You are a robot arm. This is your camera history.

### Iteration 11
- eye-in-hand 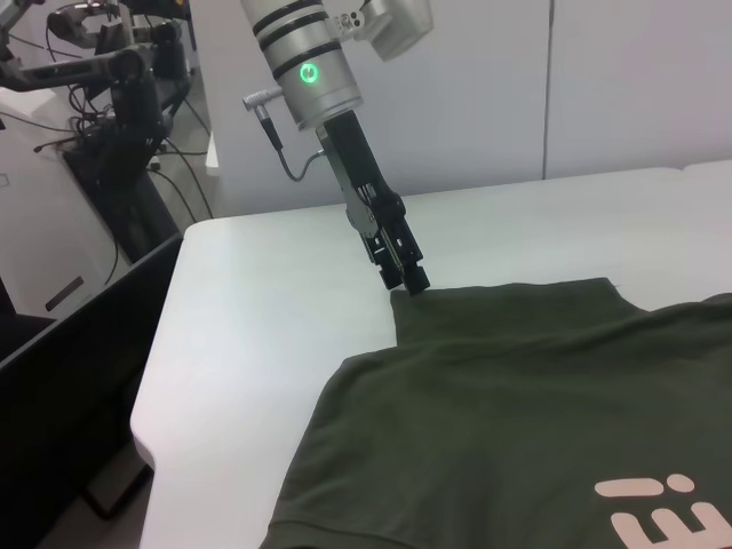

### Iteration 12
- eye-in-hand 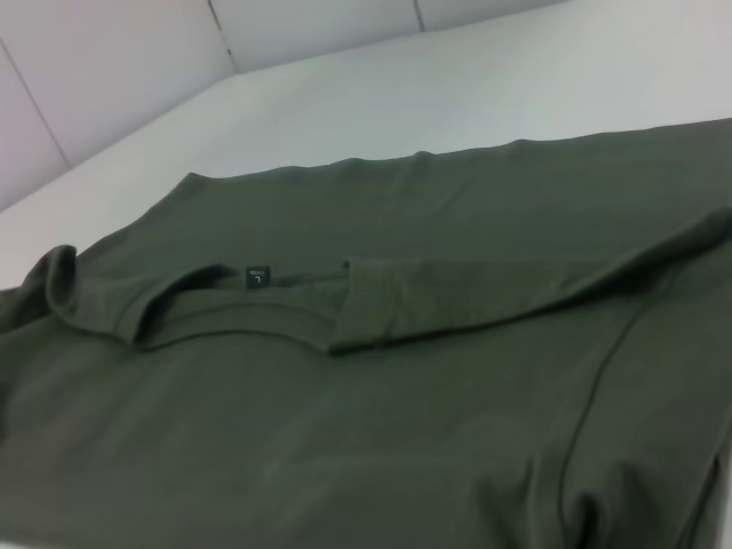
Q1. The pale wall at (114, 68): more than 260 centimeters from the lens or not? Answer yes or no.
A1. no

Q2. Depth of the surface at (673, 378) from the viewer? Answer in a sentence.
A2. It's about 26.7 centimeters away.

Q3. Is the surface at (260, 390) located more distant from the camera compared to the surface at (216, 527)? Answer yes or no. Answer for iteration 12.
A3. yes

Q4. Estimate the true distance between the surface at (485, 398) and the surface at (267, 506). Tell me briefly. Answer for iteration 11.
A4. Straight line: 15.3 centimeters.

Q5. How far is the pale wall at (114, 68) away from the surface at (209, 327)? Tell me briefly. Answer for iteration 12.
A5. 77.6 centimeters

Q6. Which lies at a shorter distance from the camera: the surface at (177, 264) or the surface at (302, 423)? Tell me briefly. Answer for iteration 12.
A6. the surface at (302, 423)

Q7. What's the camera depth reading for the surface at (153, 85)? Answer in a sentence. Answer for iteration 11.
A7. I'd estimate 156.2 centimeters.

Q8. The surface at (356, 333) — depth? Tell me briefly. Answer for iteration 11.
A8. About 56.1 centimeters from the camera.

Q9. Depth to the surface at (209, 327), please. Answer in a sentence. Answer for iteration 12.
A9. I'd say 42.6 centimeters.

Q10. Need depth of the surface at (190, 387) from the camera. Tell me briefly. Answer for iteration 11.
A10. 51.6 centimeters from the camera.

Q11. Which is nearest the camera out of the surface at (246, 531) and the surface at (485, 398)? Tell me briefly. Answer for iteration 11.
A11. Going with the surface at (246, 531).

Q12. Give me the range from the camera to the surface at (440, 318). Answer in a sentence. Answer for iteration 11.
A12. It's roughly 56.1 centimeters from the lens.

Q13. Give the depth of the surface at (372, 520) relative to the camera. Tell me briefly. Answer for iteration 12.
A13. Close to 25.0 centimeters.

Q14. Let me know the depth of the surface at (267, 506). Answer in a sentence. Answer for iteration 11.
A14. It's 40.0 centimeters away.

